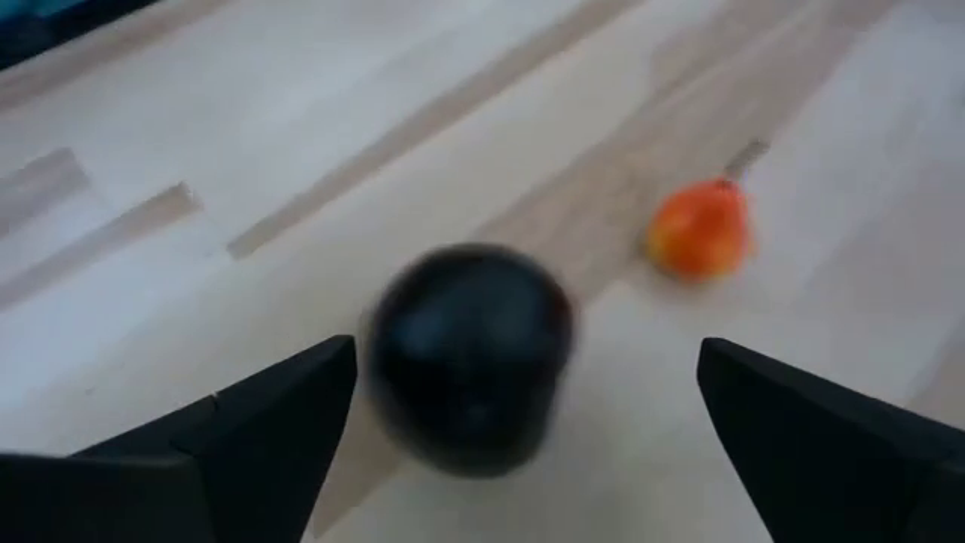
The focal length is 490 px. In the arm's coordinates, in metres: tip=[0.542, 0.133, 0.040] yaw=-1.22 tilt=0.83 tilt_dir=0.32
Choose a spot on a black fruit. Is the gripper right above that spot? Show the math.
Black fruit: at (471, 334)
Going straight down, the gripper lands at: (532, 358)
Error right in the image ≈ -0.013 m
Error up in the image ≈ 0.004 m
Image right, in the arm's axes = (cos(yaw), sin(yaw)) = (cos(-1.22), sin(-1.22)) = (0.344, -0.939)
Image up, in the arm's axes = (-sin(yaw), cos(yaw)) = (0.939, 0.344)
Move = error right · image right + error up · image up = -0.013 · (0.344, -0.939) + 0.004 · (0.939, 0.344) = (-0.001, 0.014) m
Target = tip + move = (0.542, 0.133) + (-0.001, 0.014) = (0.541, 0.147) m
Distance to move = √((-0.001)² + 0.014²) = 0.014 m
Lined up (within 0.02 m)? 0.014 < 0.02, so yes
